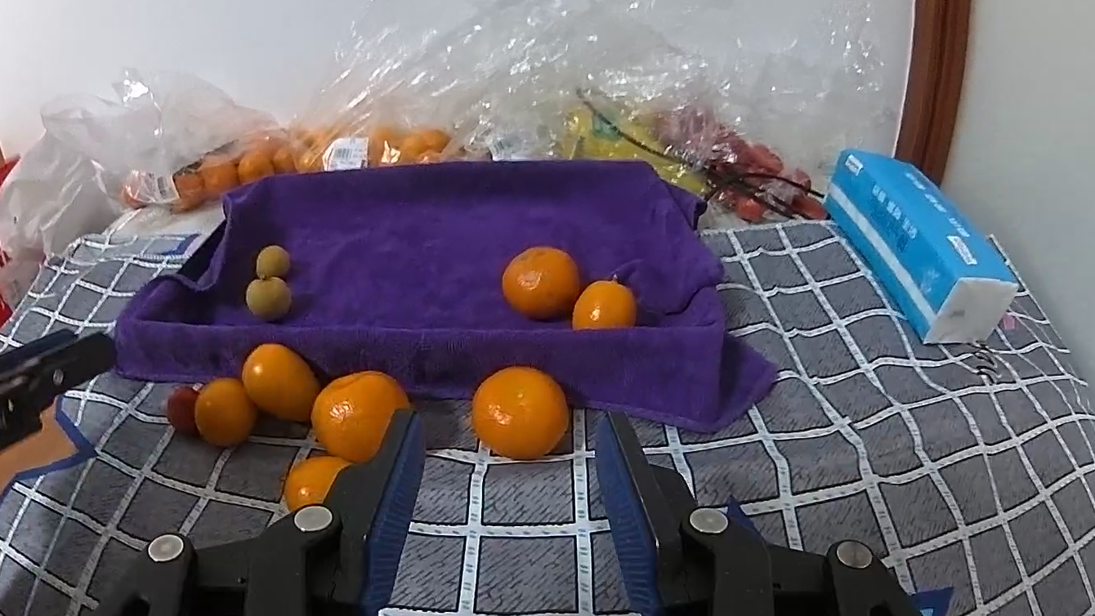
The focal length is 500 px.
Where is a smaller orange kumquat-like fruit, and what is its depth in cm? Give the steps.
Location: (603, 305)
Edge pixels: (575, 306), (636, 304)
Apparent span = sqrt((636 - 575)^2 + (306 - 304)^2) = 61 px
True span: about 3.1 cm
Distance from the camera = focal length * true span / apparent span = 500 * 3.1 / 61 = 25.4 cm
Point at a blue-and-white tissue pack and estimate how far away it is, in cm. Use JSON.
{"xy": [915, 256], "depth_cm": 23.9}
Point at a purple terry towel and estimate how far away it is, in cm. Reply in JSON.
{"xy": [417, 231], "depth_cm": 36.7}
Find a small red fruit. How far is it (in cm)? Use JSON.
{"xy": [181, 407], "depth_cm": 21.2}
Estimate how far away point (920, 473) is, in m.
0.160
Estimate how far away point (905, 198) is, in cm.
25.6
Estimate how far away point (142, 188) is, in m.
0.424
